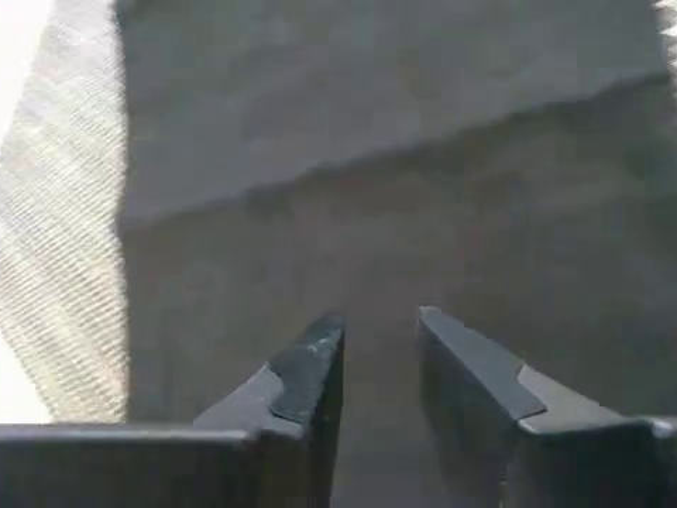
Give me the depth of point 641,335. Report lengths in millimeters. Return JSON. -> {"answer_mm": 116}
From the camera, how far is point 498,206? Report lengths in millimeters. Return JSON. -> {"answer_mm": 139}
how far away is point 452,96 from point 641,335
Report lengths in millimeters. Return JSON. -> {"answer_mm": 91}
Between point 296,265 and point 157,105, which is nearer the lens? Return JSON. -> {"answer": "point 296,265"}
Distance from point 296,265 to point 498,206? Report lengths in millimeters. Return JSON. -> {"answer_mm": 78}
Can you tell how far point 440,220 is from the camera? Report lengths in millimeters. Return JSON. -> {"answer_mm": 149}
